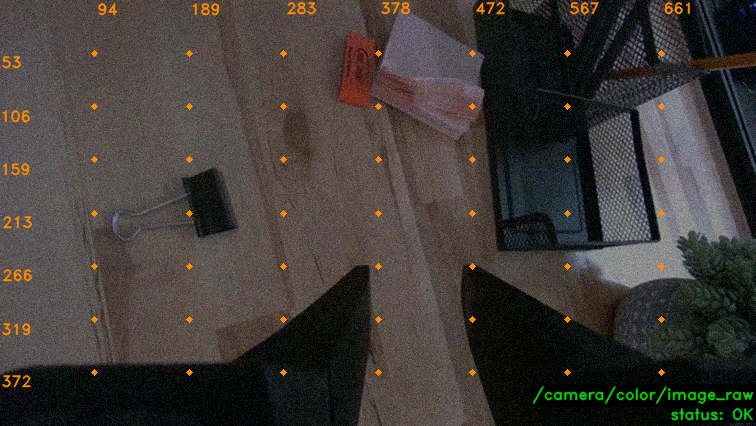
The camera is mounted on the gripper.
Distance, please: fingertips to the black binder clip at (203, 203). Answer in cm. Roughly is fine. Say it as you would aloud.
fourteen centimetres

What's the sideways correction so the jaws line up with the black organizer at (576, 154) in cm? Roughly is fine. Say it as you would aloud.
fifteen centimetres to the right

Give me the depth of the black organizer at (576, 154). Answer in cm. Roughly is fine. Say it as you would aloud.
thirty-three centimetres

